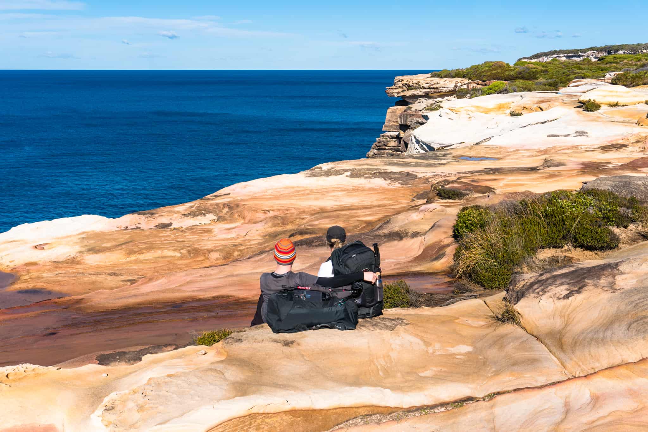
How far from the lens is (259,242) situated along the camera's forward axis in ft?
56.2

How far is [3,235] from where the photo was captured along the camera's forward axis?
760 inches

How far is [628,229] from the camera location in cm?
1155

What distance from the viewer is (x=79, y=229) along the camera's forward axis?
779 inches

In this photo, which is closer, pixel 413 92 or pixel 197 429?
pixel 197 429

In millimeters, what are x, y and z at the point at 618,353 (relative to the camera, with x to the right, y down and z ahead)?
(3731, 1746, 6320)

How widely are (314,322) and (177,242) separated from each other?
37.1 feet

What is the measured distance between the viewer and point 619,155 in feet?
74.2

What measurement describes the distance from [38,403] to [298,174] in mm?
19476

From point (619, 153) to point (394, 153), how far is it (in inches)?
1327

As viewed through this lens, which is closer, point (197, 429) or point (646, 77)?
point (197, 429)

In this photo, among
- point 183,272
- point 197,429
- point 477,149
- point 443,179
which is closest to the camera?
point 197,429

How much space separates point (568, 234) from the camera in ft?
36.6

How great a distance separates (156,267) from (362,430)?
12033 mm

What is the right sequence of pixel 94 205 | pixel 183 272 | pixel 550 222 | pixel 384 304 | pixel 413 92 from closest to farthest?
pixel 384 304, pixel 550 222, pixel 183 272, pixel 94 205, pixel 413 92

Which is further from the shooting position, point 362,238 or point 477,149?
point 477,149

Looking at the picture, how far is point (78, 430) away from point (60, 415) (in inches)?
18.4

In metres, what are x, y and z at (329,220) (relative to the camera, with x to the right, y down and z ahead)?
(0.20, 0.16, 17.27)

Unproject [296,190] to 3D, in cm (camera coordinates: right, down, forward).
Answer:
(-121, -112, 2228)

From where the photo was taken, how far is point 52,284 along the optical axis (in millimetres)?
15281

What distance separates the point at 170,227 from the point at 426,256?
36.1 ft

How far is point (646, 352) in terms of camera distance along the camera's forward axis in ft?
20.2

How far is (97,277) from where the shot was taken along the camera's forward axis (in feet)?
50.3
